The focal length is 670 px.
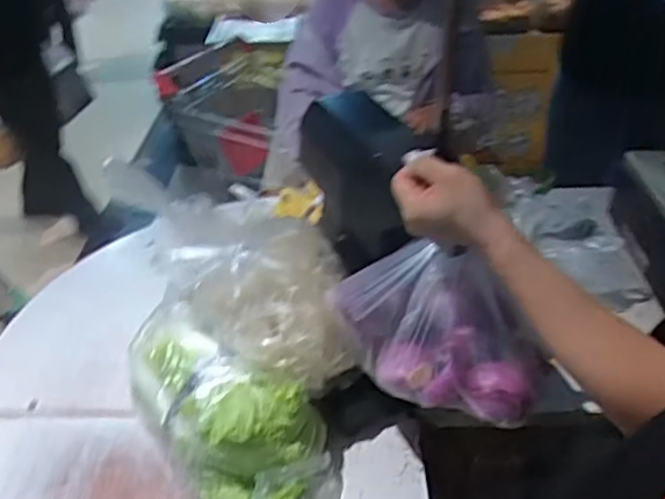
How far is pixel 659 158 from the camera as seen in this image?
1.074m

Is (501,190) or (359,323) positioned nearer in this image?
(359,323)

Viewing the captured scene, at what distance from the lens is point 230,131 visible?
177.8 centimetres

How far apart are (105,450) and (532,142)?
203.7cm

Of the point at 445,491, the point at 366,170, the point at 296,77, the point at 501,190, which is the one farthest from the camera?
the point at 296,77

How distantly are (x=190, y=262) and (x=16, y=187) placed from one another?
2.120 m

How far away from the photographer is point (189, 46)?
273.1 cm

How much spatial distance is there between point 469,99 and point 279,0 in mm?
886

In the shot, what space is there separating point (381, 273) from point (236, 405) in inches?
8.70

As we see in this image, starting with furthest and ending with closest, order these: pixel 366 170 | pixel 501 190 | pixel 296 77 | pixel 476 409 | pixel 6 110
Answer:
pixel 6 110, pixel 296 77, pixel 501 190, pixel 366 170, pixel 476 409

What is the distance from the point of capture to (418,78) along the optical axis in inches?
48.31

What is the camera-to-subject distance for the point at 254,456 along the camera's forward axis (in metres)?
0.755

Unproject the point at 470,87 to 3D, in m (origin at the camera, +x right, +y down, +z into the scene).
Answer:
(0.246, -0.290, 1.216)

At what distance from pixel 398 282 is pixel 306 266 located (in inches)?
6.30

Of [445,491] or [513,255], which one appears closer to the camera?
[513,255]

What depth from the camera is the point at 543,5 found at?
72.32 inches

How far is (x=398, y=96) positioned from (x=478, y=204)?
0.706 meters

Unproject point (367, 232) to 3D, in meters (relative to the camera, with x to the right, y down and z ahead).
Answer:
(0.045, -0.022, 0.872)

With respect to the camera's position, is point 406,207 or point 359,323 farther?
point 359,323

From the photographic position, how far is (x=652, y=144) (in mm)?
1117

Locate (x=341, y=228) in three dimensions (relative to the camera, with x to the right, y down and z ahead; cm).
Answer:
(1.2, -2.7, 85.7)

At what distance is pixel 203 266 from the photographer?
79.1cm

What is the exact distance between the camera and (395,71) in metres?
1.203
